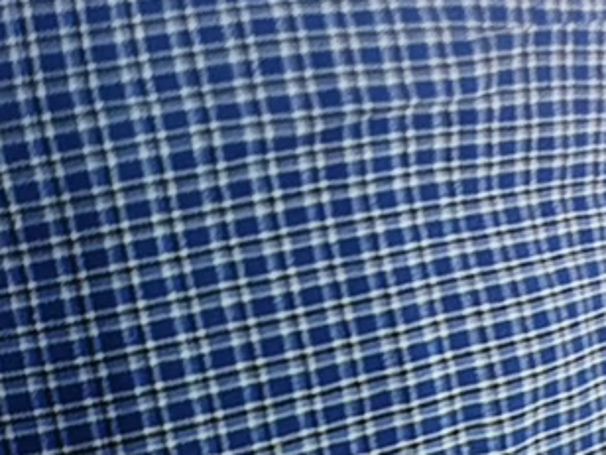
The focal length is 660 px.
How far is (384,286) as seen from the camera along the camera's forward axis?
11.9 cm

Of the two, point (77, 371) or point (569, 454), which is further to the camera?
point (569, 454)

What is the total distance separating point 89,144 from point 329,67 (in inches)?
1.73

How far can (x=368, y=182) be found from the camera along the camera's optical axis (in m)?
0.12

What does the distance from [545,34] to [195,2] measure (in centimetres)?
7.0

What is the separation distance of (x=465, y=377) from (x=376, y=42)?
0.07 meters

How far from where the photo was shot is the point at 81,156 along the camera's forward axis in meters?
0.11

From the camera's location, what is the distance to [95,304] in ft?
0.34

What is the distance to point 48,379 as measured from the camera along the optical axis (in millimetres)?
101

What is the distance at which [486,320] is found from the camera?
0.12 metres

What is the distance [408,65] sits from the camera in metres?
0.12

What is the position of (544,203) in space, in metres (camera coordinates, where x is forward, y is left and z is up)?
(0.131, -0.050, 0.005)

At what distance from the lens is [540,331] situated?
127mm

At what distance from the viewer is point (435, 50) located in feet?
0.40

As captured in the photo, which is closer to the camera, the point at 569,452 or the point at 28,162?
the point at 28,162

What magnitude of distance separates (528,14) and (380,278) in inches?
2.44

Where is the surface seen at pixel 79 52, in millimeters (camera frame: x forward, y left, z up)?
(107, 38, 30)

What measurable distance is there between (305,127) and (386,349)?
0.04 meters

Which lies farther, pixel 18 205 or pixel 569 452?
pixel 569 452

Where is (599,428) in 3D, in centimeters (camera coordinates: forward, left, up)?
(13.1, -6.6, -4.2)

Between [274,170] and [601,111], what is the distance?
0.07 metres
